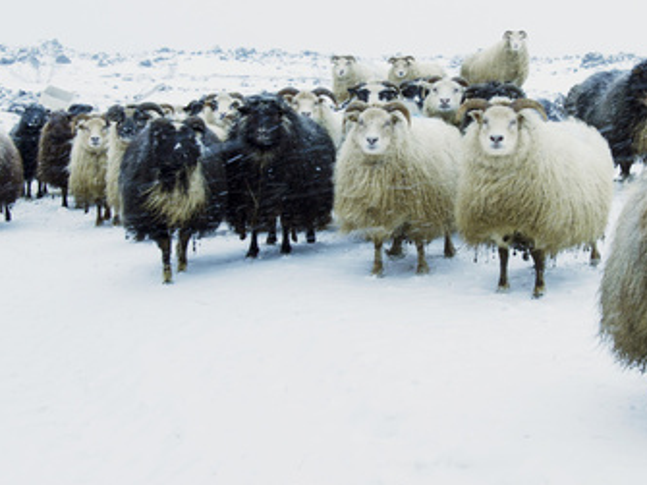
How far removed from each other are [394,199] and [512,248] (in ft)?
5.58

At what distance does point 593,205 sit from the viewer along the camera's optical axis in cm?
820

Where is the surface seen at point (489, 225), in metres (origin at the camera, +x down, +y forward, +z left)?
(-0.18, 8.08, -1.82)

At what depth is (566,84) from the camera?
30656mm

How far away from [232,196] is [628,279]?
7.07 meters

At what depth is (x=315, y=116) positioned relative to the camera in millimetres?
12530

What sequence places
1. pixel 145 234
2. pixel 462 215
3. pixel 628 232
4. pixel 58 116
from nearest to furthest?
pixel 628 232 < pixel 462 215 < pixel 145 234 < pixel 58 116

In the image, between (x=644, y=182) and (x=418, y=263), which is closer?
(x=644, y=182)

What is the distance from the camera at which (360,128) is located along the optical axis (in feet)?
30.9

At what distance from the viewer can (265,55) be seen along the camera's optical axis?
62.9 metres

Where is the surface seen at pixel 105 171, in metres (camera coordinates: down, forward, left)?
(-1.41, 15.08, 4.13)

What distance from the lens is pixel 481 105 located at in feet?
27.7

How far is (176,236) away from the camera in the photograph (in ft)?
35.4

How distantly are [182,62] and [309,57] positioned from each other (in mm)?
10881

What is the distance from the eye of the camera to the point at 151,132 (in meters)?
10.5

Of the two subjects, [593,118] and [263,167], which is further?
[593,118]

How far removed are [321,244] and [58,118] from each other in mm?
8567

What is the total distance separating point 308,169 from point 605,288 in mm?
6264

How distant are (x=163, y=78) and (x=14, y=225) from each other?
102 ft

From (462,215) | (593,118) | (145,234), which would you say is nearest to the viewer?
(462,215)

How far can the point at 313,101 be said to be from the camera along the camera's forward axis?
12536 millimetres

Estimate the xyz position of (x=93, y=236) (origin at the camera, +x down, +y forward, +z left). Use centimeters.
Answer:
(-15, 1421, 404)

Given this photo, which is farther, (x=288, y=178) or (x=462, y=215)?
(x=288, y=178)
